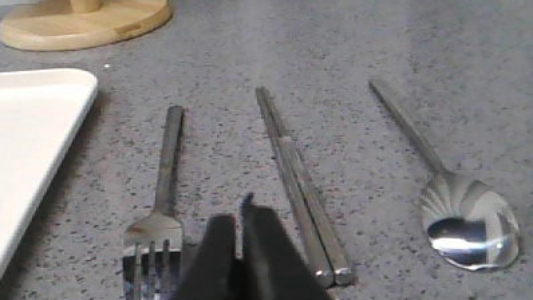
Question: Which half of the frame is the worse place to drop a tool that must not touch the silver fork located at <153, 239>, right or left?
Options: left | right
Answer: left

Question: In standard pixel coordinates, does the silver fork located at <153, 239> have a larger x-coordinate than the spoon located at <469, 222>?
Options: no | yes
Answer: no

